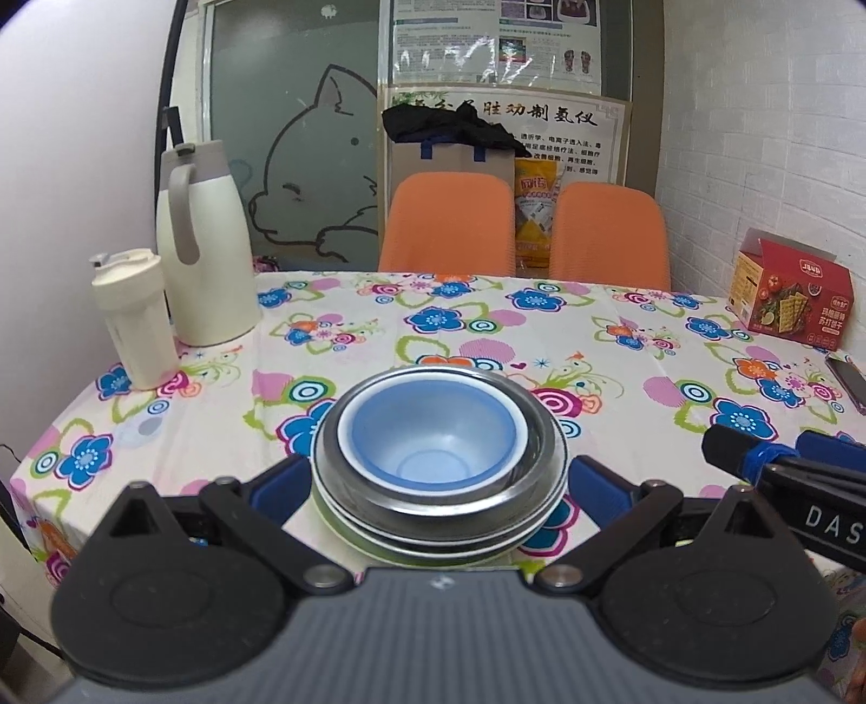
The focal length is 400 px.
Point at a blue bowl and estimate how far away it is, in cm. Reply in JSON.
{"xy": [422, 434], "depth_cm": 28.7}
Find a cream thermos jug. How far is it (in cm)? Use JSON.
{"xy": [203, 235], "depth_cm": 39.0}
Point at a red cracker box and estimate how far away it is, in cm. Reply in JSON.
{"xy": [789, 289], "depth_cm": 47.3}
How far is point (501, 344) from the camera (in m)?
0.473
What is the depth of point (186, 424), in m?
0.322
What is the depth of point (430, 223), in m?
1.043
